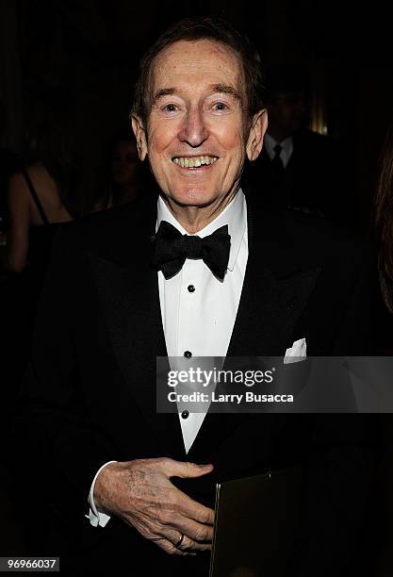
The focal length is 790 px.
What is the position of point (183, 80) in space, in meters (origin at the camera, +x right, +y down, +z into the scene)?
(-0.03, -0.52, 1.96)

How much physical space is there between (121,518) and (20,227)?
8.78 ft

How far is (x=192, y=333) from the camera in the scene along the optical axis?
79.7 inches

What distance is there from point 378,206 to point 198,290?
1.96ft

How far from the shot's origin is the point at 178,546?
1887mm

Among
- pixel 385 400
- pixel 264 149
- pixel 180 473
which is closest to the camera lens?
pixel 180 473

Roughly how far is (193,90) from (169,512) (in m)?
1.03

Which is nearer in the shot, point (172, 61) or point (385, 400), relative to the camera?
point (172, 61)

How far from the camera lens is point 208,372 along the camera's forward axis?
6.48ft

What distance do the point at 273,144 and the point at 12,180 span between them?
1747 millimetres

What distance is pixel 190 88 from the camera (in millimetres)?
1953

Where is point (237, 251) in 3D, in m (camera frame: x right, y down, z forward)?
(0.11, -0.10, 2.15)

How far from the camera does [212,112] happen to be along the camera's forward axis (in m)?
1.97

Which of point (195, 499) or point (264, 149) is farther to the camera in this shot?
point (264, 149)

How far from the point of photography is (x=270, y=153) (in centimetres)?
512

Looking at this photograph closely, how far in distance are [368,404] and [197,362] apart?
46 cm

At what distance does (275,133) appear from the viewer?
5.10 m

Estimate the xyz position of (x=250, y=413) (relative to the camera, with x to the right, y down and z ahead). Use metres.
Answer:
(0.13, 0.31, 1.96)

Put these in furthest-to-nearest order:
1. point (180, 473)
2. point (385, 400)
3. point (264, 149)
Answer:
1. point (264, 149)
2. point (385, 400)
3. point (180, 473)

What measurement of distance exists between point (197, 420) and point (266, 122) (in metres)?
0.82

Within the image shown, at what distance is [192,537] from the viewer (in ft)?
6.13

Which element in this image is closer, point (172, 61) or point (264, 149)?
point (172, 61)

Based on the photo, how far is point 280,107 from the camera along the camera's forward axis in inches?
202
